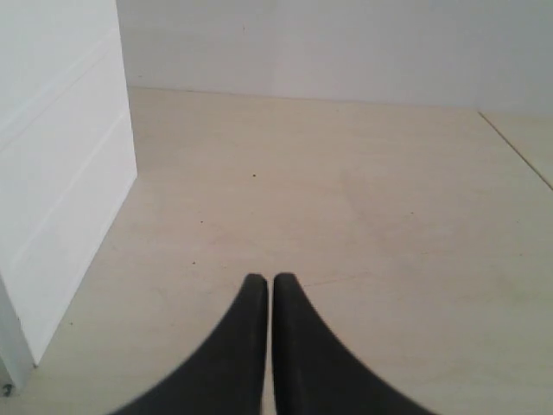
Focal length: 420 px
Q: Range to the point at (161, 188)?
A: ~402 millimetres
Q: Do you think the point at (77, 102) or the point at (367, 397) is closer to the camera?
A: the point at (367, 397)
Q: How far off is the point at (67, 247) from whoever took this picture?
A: ~278 millimetres
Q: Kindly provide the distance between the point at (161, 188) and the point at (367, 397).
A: ~362 millimetres
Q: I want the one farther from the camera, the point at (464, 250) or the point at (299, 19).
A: the point at (299, 19)
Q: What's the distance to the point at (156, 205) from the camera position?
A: ~380 millimetres
